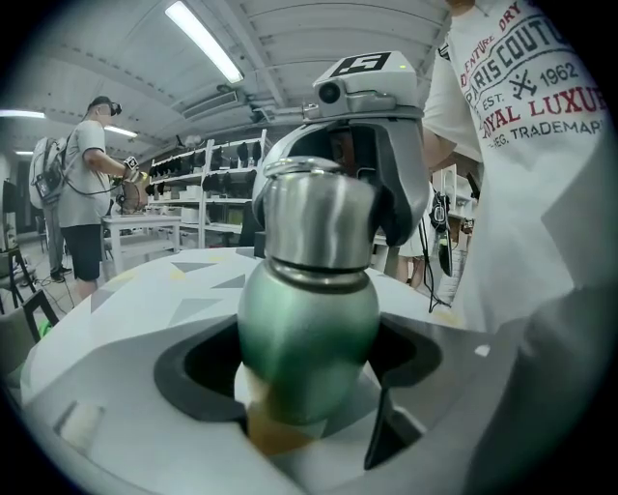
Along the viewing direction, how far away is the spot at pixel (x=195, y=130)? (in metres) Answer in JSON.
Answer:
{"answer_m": 2.20}
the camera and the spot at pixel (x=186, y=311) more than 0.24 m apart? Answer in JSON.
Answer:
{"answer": false}
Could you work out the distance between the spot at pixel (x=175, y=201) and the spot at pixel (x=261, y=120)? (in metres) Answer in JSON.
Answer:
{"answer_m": 2.17}
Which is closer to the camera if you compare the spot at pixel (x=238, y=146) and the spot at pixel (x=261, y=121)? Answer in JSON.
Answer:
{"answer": "spot at pixel (x=238, y=146)"}
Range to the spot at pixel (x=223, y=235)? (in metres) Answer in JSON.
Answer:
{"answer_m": 2.43}
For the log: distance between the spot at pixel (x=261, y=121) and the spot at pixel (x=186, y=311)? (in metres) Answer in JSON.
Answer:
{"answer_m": 3.15}
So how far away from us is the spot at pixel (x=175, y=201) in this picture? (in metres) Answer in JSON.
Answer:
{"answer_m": 2.09}
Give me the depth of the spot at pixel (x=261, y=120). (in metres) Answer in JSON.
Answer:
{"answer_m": 2.12}
